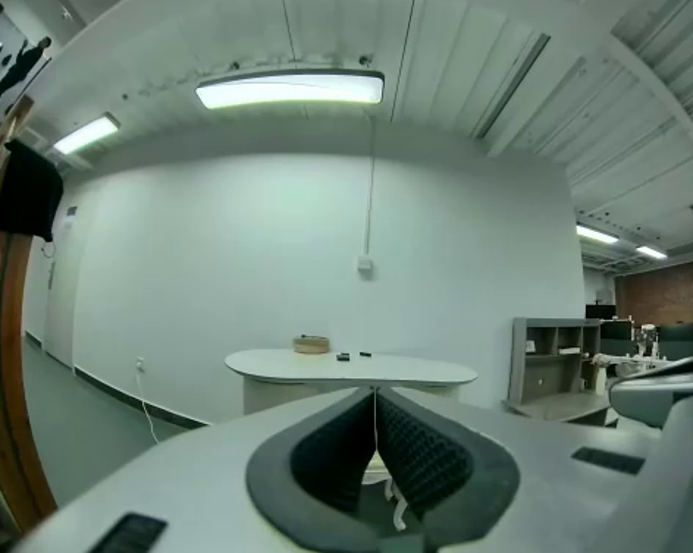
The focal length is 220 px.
Roughly how far is point (363,214) from point (386,305) in the actual scene (centimeters)? Answer in JSON.
=> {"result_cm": 67}
Roughly how far is point (417,266) from the table at (351,368) in the actual scene (centimeters)? Answer in JSON.
=> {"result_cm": 85}
Roughly how far is point (187,343) from point (292,333) in the actual scene (centimeters)? Answer in JSON.
=> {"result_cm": 84}
Roughly how far is point (477,332) from point (307,123) in the actual scene (centimeters)? Answer in JSON.
=> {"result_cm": 221}
Say the depth of point (477,332). [centimeters] Answer in JSON.
=> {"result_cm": 138}
How far from the camera would you say the table at (351,368) is (centimeters)? Answer in JSON.
=> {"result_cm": 99}
